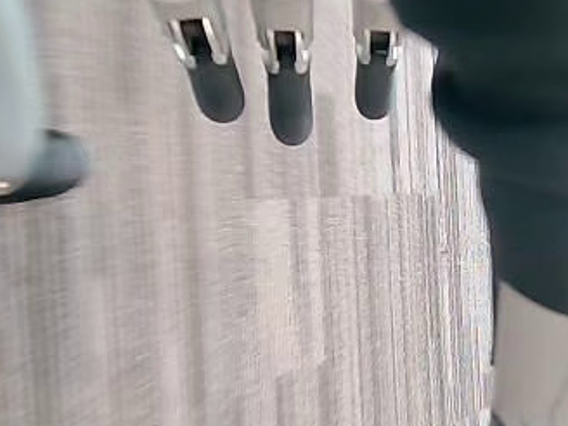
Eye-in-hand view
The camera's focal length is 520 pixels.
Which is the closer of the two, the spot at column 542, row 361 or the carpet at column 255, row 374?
spot at column 542, row 361
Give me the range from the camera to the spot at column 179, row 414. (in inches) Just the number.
25.5
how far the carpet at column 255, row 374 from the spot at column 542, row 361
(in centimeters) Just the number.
66.6
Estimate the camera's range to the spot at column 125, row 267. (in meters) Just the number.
0.622
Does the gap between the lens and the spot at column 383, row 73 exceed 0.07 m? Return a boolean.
true
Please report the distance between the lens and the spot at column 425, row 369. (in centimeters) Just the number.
84.6
